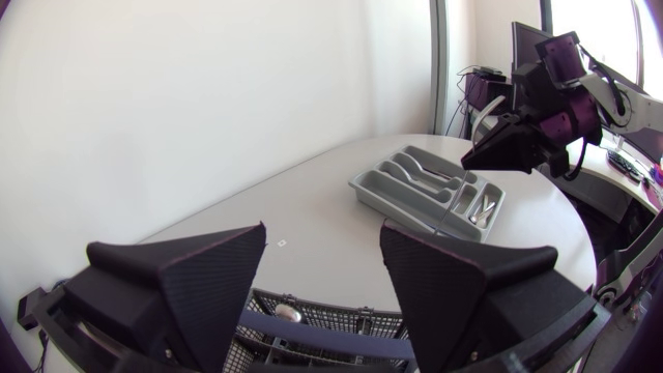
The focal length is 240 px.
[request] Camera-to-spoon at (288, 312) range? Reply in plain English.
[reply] The spoon at (288, 312) has a depth from the camera of 262 mm.
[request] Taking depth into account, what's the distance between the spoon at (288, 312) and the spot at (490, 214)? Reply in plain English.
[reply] Measured point to point, the spoon at (288, 312) and the spot at (490, 214) are 512 mm apart.
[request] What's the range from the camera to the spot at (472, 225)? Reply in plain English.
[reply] The camera is separated from the spot at (472, 225) by 425 mm.
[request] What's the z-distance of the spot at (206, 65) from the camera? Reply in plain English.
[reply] The range from the camera to the spot at (206, 65) is 516 mm.
